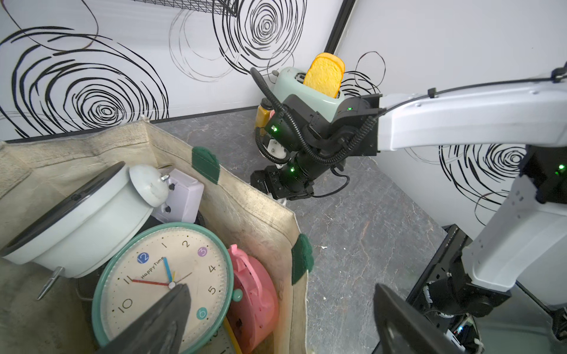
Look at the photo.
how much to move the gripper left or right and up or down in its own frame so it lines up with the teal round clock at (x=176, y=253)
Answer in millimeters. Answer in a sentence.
The in-plane displacement from the gripper axis to the teal round clock at (x=176, y=253) amounts to 117 mm left and 81 mm down.
